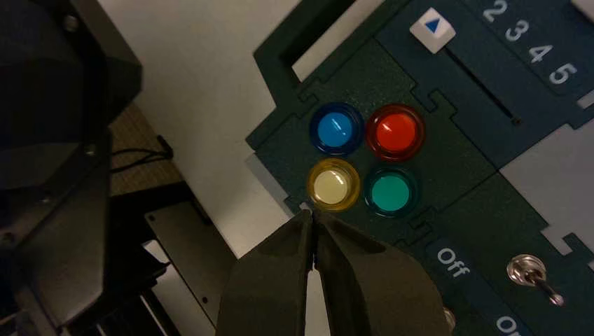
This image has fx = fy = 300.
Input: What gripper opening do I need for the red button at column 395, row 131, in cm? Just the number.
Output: 3.2
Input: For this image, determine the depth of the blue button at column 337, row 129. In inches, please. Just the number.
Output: 6.8
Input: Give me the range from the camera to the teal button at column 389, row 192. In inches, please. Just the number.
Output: 6.5
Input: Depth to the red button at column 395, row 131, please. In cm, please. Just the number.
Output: 16.3
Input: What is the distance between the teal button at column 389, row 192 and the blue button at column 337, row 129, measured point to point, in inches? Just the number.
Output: 1.8
